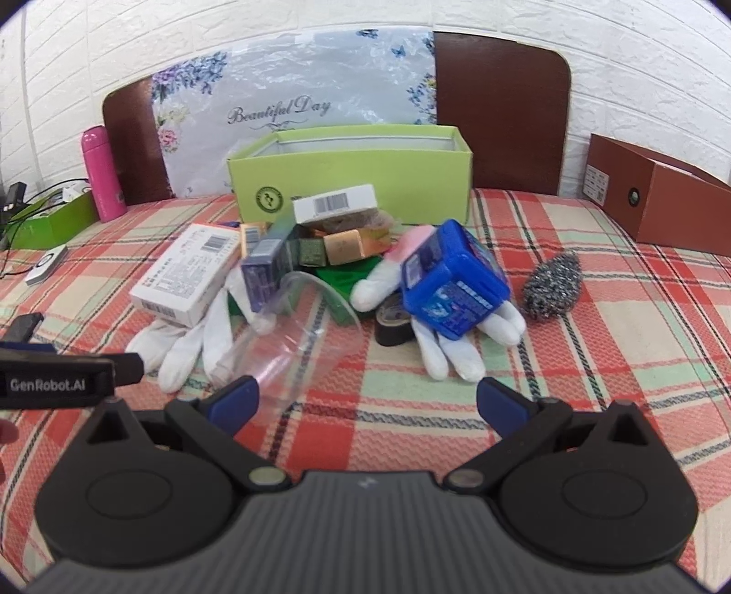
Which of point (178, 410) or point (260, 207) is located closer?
point (178, 410)

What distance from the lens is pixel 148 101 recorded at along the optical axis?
0.45 meters

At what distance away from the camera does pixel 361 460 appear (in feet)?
0.56

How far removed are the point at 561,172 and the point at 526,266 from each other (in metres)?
0.27

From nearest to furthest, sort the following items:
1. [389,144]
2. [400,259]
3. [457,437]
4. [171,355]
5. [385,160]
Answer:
[457,437] → [171,355] → [400,259] → [385,160] → [389,144]

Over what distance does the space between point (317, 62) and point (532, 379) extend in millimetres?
485

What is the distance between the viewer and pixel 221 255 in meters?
0.28

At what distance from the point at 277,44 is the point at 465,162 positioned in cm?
34.6

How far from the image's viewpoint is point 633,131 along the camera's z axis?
1.316 feet

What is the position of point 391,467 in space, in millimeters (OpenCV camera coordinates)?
(14, 91, 164)

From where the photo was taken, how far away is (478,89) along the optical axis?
0.41m

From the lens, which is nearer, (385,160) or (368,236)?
(368,236)

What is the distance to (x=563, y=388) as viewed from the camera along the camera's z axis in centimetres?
19.6

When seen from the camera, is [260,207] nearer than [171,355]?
No

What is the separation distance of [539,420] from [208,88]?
602mm

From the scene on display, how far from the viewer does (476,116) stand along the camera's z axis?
17.01 inches

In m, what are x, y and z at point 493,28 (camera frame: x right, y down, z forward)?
(0.190, -0.398, 0.362)

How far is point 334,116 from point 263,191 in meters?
0.18

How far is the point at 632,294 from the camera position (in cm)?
26.8

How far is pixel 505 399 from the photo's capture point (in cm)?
10.3

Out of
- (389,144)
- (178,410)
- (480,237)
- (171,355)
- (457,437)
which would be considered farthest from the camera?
(389,144)

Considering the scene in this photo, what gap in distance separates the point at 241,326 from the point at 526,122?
18.59 inches

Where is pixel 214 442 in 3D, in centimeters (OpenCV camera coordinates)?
(-3.3, 3.3, 6.5)
